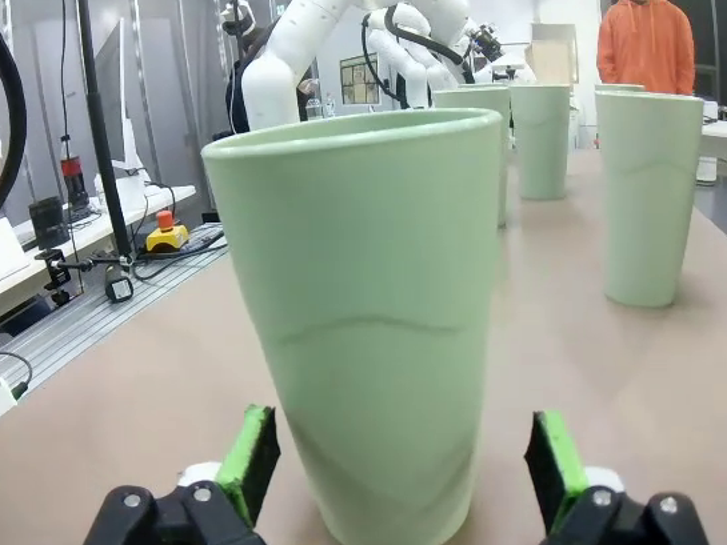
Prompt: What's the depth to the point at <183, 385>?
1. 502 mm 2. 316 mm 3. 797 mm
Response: 2

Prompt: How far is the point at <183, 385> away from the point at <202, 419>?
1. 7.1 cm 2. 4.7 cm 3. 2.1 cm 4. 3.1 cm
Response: 2

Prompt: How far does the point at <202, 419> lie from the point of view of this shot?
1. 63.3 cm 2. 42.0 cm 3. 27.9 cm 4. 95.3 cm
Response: 3

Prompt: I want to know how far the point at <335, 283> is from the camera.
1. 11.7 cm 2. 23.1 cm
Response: 1

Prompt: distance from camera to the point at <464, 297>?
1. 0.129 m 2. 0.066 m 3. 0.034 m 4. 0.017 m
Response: 1

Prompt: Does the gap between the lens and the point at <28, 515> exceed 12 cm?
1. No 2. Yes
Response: 2

